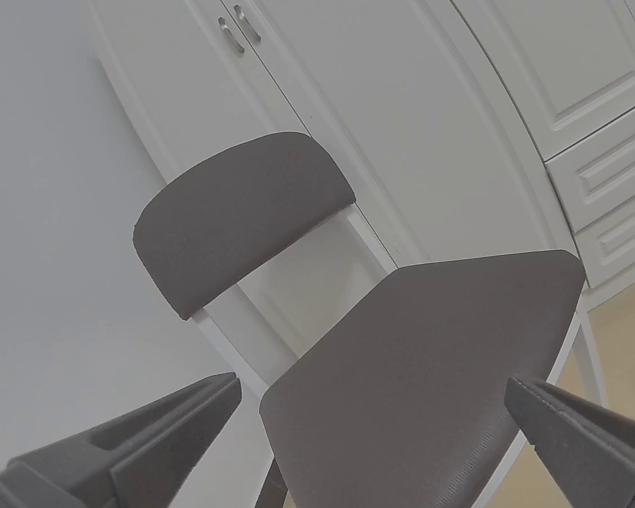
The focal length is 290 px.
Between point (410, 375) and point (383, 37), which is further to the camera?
point (383, 37)

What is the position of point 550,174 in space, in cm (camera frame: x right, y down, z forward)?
(48.1, -16.4, 47.8)

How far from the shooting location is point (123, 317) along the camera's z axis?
0.70m

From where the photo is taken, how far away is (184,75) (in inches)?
24.52

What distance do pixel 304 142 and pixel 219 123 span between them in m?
0.24

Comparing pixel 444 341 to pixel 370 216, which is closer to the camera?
pixel 444 341

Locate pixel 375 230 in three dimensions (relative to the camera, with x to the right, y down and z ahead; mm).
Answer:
(129, -53, 642)

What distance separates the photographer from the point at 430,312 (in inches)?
14.04

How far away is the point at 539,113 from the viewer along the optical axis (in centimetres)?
44.9

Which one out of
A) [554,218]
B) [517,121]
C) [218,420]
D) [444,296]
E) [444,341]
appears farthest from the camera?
[554,218]

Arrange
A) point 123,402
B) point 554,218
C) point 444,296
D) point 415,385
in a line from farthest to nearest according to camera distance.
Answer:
point 123,402, point 554,218, point 444,296, point 415,385

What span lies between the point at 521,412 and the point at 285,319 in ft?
2.47

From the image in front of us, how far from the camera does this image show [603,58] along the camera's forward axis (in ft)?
1.16

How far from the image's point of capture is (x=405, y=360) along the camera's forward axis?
1.015ft

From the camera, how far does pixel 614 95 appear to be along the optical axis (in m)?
0.37

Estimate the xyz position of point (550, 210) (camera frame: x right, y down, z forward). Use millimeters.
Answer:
(505, -92, 514)

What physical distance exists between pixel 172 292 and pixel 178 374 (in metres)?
0.43

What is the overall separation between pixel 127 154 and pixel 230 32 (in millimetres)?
610

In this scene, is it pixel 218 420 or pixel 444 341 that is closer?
pixel 218 420

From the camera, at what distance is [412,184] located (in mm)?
583

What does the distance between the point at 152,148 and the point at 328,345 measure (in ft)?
2.21

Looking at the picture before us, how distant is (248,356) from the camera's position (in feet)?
3.16

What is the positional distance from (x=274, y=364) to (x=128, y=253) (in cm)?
60.6
